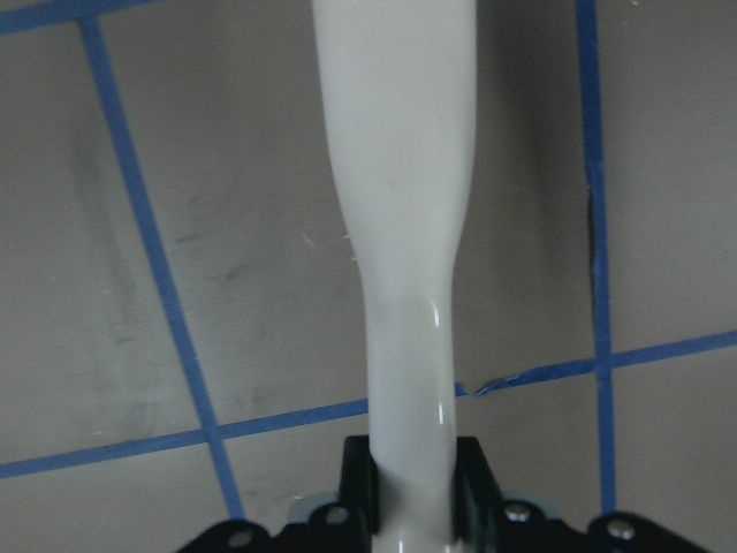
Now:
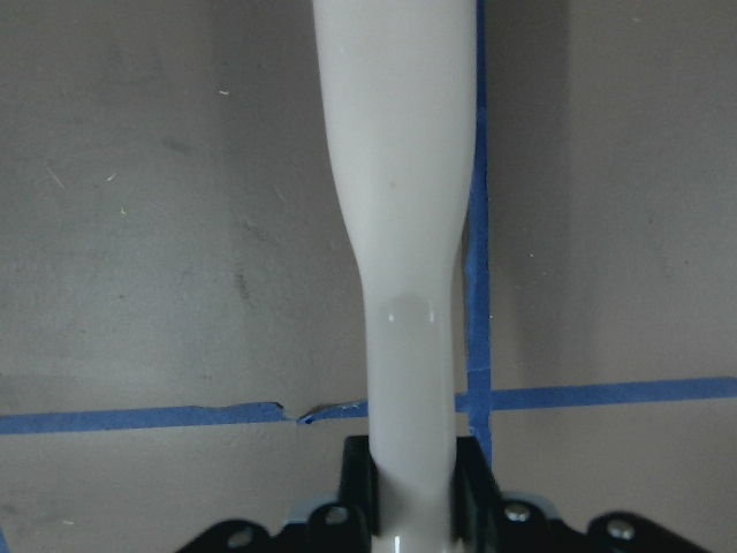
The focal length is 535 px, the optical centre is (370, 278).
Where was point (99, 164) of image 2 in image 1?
[336, 226]
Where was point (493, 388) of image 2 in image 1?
[613, 351]
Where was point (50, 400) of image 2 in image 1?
[290, 402]
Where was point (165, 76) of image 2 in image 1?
hidden
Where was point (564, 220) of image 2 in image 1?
[656, 228]
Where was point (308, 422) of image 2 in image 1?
[483, 394]
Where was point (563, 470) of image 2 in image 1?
[665, 405]
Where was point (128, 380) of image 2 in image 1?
[349, 379]
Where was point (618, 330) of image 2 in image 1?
[697, 298]
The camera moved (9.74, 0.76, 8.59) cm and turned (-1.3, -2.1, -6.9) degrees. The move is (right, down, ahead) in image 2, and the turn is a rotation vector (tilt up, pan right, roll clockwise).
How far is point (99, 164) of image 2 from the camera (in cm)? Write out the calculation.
In image 1: (336, 226)
Lens distortion: small
Corrected for the turn = (336, 226) rotated by (1.3, 2.1, 6.9) degrees = (363, 211)
Shift in x = 363 - 99 = 264 px
Pixels from centre = 363 - 370 = -7 px
Depth = (focal length * move right - pixels from centre * move ahead) / shift = (535 * 9.74 - (-7) * 8.59) / 264 = (5210.9 - (-60.13)) / 264 = 5271.03 / 264 = 20.0 cm
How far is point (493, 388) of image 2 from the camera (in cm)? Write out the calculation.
In image 1: (613, 351)
Lens distortion: small
Corrected for the turn = (613, 351) rotated by (1.3, 2.1, 6.9) degrees = (626, 370)
Shift in x = 626 - 493 = 133 px
Pixels from centre = 626 - 370 = 256 px
Depth = (focal length * move right - pixels from centre * move ahead) / shift = (535 * 9.74 - 256 * 8.59) / 133 = (5210.9 - 2199.04) / 133 = 3011.86 / 133 = 22.6 cm
